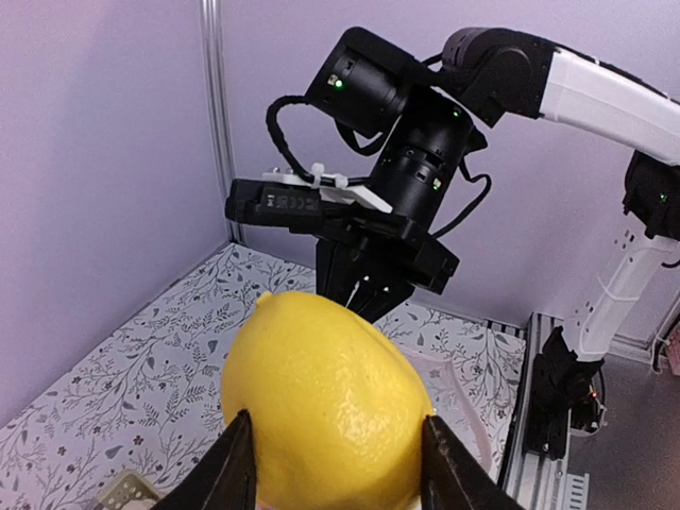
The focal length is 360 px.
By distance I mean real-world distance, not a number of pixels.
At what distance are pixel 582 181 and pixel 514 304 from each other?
11.17 inches

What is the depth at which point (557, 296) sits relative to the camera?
61.3 cm

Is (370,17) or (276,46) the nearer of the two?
(370,17)

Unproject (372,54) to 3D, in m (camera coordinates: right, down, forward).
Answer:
(0.024, -0.131, 0.219)

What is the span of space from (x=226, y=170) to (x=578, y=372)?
0.802 metres

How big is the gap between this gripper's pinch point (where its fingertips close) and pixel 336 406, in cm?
1.8

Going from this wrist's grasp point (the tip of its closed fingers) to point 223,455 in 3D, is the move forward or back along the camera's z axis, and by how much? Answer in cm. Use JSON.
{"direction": "back", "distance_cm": 2.3}

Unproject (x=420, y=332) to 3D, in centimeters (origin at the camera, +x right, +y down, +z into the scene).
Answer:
(15.0, 14.7, 63.1)

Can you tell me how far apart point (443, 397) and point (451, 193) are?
0.350 meters

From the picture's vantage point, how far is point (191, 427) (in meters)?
0.464

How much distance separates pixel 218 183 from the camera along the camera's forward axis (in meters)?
0.830

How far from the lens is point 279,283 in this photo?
748mm

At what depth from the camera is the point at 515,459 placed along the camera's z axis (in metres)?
0.411

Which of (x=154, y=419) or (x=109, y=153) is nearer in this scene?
(x=154, y=419)

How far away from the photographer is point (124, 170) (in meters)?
0.584

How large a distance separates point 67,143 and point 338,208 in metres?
0.522

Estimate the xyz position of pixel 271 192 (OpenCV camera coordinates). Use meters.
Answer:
(-0.034, -0.030, 0.186)

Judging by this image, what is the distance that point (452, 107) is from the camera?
9.51 inches

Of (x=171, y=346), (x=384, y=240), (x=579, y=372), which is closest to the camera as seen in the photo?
(x=384, y=240)

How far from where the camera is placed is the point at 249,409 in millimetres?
90

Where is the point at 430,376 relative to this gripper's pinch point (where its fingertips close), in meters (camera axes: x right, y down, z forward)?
(0.151, 0.152, 0.453)

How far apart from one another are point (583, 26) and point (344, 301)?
1.755 feet

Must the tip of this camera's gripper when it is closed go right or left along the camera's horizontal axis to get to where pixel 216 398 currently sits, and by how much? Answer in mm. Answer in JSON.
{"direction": "left", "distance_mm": 187}

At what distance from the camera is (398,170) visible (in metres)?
0.241

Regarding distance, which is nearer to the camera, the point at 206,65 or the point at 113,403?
the point at 113,403

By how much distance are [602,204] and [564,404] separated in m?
0.331

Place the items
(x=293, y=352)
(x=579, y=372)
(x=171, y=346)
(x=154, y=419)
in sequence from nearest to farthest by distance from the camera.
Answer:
1. (x=293, y=352)
2. (x=579, y=372)
3. (x=154, y=419)
4. (x=171, y=346)
